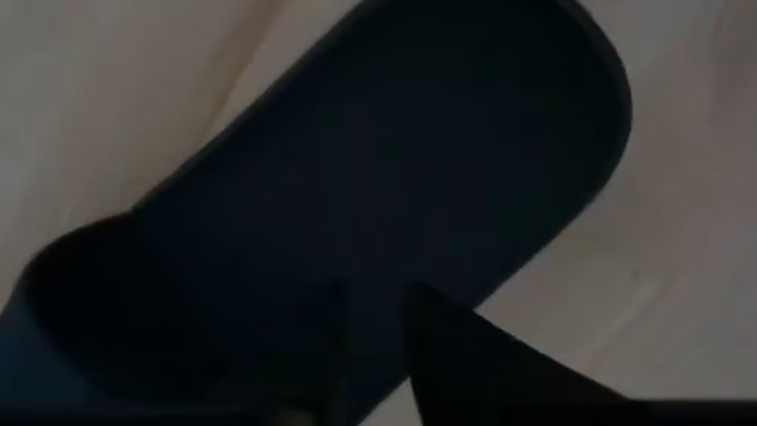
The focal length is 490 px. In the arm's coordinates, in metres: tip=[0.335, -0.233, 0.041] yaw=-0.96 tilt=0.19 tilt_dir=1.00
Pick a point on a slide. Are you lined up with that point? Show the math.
Slide: at (342, 230)
Spot straight below the gripper: (373, 265)
Gap right in the image ≈ -0.008 m
Gap up in the image ≈ 0.011 m
Image right, in the arm's axes = (cos(yaw), sin(yaw)) = (cos(-0.96), sin(-0.96)) = (0.574, -0.819)
Image up, in the arm's axes = (-sin(yaw), cos(yaw)) = (0.819, 0.574)
Move = gap right × image right + gap up × image up = -0.008 × (0.574, -0.819) + 0.011 × (0.819, 0.574) = (0.004, 0.013) m
New position = tip + move = (0.335, -0.233) + (0.004, 0.013) = (0.339, -0.220) m
Distance to move = √(0.004² + 0.013²) = 0.014 m
Lined up (within 0.02 m)? 0.014 < 0.02, so yes
